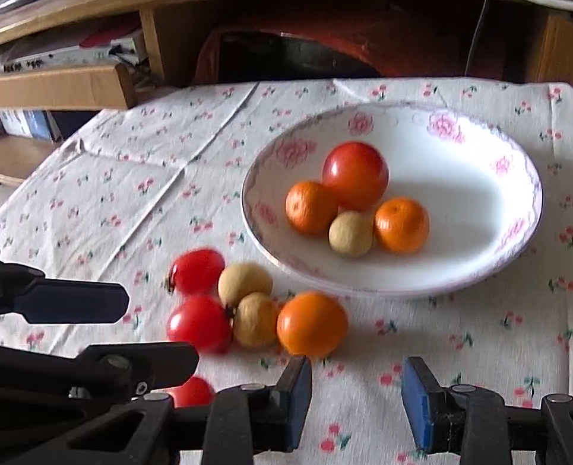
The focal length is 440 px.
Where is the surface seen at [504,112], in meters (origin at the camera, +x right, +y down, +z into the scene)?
(0.176, -0.103, 0.325)

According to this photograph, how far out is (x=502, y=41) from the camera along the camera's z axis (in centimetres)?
48.2

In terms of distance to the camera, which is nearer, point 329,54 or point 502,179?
point 502,179

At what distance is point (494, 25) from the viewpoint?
49.6 centimetres

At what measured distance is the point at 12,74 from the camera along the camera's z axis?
1.770ft

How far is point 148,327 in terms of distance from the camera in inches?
9.80

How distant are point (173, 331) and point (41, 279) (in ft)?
0.268

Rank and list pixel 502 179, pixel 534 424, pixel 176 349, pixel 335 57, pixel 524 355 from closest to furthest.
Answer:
pixel 534 424 → pixel 176 349 → pixel 524 355 → pixel 502 179 → pixel 335 57

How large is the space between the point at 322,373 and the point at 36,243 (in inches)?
10.16

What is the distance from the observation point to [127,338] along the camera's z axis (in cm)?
24.6

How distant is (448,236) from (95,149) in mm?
342

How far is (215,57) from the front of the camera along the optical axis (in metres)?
0.484

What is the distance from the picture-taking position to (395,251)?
0.811 feet

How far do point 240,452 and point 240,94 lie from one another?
410 millimetres

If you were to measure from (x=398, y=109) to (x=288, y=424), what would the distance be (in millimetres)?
272

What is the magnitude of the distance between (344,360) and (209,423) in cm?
14.4

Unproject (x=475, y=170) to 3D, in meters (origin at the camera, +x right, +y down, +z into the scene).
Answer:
(0.127, -0.044, 0.281)

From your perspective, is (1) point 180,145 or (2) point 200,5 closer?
(1) point 180,145

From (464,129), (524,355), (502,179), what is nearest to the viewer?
(524,355)

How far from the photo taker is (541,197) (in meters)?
0.221

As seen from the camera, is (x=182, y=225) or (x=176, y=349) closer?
(x=176, y=349)

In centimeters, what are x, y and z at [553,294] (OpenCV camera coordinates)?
(14.8, 3.3, 21.3)

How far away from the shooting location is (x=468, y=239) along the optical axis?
24.4cm
